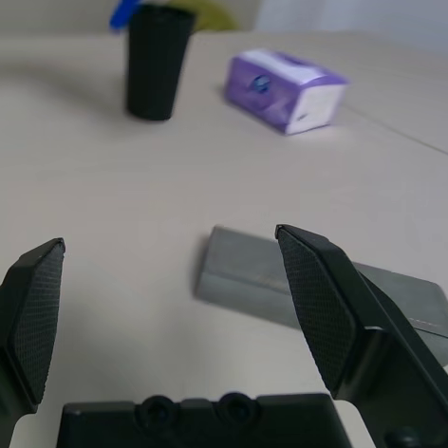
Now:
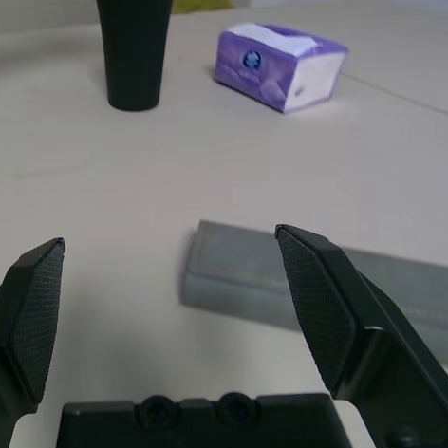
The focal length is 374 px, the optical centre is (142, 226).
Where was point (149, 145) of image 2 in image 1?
[163, 155]
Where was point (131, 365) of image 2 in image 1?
[150, 349]
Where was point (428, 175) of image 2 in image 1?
[415, 202]
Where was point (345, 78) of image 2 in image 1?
[343, 107]
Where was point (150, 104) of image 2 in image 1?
[164, 117]
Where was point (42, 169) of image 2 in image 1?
[64, 169]
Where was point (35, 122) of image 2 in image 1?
[57, 125]
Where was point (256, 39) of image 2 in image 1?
[267, 65]
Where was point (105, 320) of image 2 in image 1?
[127, 309]
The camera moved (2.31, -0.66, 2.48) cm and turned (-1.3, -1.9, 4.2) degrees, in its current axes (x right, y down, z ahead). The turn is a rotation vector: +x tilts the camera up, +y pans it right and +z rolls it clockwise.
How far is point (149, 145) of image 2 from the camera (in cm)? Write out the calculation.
Same point in image 1: (163, 155)
Lens distortion: small
With the camera's turn undone = (163, 155) rotated by (1.3, 1.9, -4.2) degrees = (170, 144)
Disparity in x = 170 - 149 = 21 px
Pixels from centre = 170 - 142 = 28 px
Depth = (focal length * move right - pixels from centre * move ahead) / disparity = (374 * 2.31 - 28 * 2.48) / 21 = (863.94 - 69.44) / 21 = 794.5 / 21 = 37.8 cm
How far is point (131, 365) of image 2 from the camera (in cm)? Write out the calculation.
Same point in image 1: (150, 349)
Lens distortion: small
With the camera's turn undone = (150, 349) rotated by (1.3, 1.9, -4.2) degrees = (171, 339)
Disparity in x = 171 - 131 = 40 px
Pixels from centre = 171 - 142 = 29 px
Depth = (focal length * move right - pixels from centre * move ahead) / disparity = (374 * 2.31 - 29 * 2.48) / 40 = (863.94 - 71.92) / 40 = 792.02 / 40 = 19.8 cm
